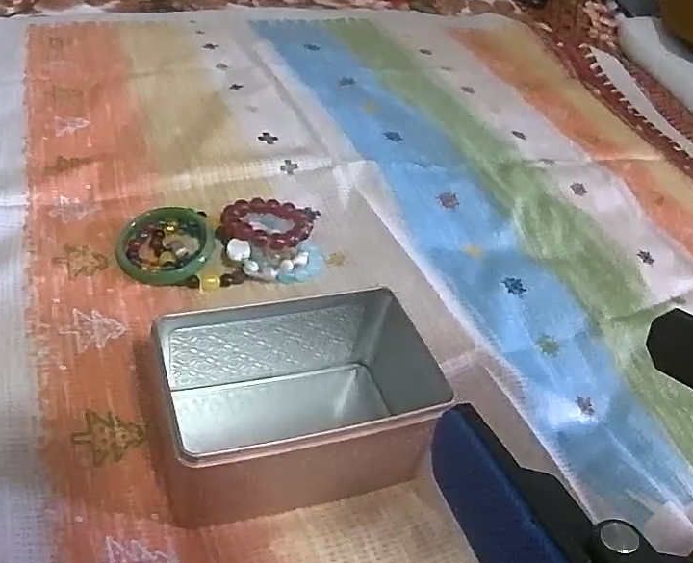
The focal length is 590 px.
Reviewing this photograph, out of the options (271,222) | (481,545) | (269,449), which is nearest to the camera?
(481,545)

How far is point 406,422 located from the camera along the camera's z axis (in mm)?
283

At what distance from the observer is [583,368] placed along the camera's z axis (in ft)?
1.412

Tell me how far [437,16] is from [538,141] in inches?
15.79

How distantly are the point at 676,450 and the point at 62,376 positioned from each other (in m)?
0.433

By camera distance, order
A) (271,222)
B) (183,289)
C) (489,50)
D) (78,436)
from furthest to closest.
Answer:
(489,50)
(271,222)
(183,289)
(78,436)

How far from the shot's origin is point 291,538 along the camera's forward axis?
28.4 cm

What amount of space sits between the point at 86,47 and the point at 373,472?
60.9cm

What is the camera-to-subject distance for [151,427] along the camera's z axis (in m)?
0.315

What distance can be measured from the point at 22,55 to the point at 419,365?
1.941 feet

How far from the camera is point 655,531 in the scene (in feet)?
1.084

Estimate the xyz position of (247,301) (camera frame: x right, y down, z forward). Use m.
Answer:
(-0.069, 0.014, 0.413)

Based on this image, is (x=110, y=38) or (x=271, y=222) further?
(x=110, y=38)

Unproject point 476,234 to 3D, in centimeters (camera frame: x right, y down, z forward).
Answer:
(11.8, -4.0, 52.2)

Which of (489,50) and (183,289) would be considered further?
(489,50)

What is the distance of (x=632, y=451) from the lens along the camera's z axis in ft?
1.241

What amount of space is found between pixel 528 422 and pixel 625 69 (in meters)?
0.825

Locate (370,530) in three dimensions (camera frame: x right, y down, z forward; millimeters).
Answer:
(18, 132, 297)

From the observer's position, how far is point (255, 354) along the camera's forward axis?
1.110 feet

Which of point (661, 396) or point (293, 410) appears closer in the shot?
point (293, 410)

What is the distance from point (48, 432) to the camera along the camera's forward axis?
28.9 centimetres

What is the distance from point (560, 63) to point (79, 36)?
76.4cm

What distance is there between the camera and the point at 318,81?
2.208 ft
